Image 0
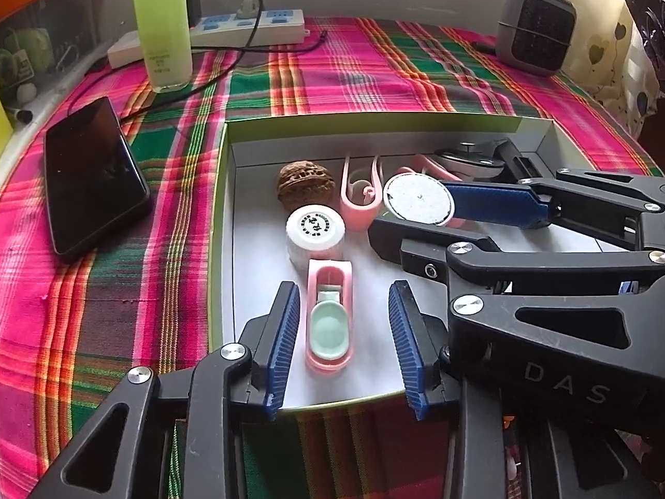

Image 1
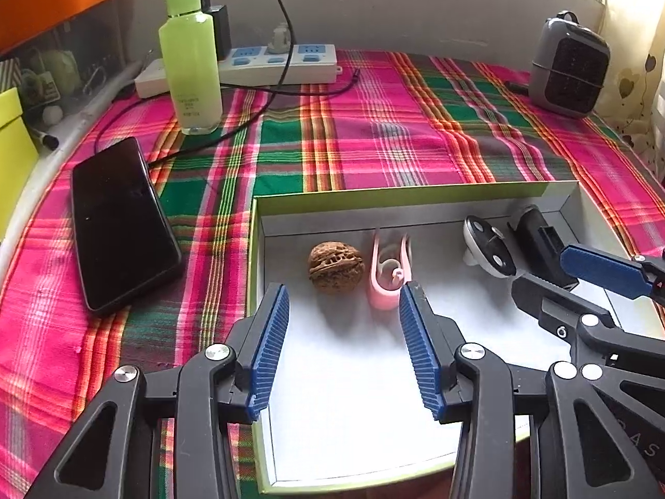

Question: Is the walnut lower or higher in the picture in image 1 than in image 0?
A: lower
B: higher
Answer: A: lower

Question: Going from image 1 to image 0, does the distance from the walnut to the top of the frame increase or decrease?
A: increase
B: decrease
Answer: B: decrease

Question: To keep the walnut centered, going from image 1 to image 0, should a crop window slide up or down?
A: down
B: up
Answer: B: up

